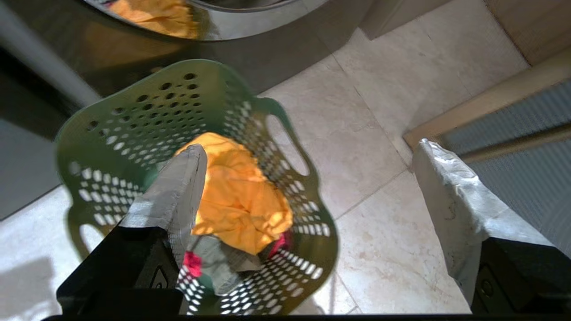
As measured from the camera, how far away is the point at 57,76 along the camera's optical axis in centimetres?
37.5

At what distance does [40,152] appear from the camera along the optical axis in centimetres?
49.8

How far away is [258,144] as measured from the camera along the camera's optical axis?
52.8 centimetres

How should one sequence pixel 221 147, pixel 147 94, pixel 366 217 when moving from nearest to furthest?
pixel 147 94
pixel 221 147
pixel 366 217

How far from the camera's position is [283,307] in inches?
15.83

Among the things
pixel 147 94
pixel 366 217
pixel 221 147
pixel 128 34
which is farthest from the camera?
pixel 366 217

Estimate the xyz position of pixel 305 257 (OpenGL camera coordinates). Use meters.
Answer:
(0.033, -0.172, -0.500)

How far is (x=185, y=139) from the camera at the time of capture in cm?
63.7

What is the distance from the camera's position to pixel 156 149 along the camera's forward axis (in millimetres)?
603

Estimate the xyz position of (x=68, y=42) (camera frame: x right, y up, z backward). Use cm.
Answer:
(-24.6, 13.1, -32.4)

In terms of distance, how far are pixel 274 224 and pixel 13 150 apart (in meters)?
0.437

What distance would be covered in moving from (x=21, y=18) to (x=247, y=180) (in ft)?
1.173

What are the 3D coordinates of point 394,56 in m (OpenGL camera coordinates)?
(0.335, 0.318, -0.893)

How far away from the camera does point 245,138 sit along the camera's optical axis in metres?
0.573

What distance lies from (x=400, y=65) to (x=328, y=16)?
391mm

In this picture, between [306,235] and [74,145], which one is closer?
[74,145]

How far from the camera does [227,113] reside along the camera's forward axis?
565 millimetres

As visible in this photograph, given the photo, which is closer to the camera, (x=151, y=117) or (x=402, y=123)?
(x=151, y=117)

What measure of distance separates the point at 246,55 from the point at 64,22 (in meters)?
0.290

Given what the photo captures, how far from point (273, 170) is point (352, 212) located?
32.5 cm

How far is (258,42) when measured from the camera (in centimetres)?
52.0

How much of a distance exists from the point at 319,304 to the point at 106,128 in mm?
583

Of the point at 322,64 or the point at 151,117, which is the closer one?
the point at 151,117
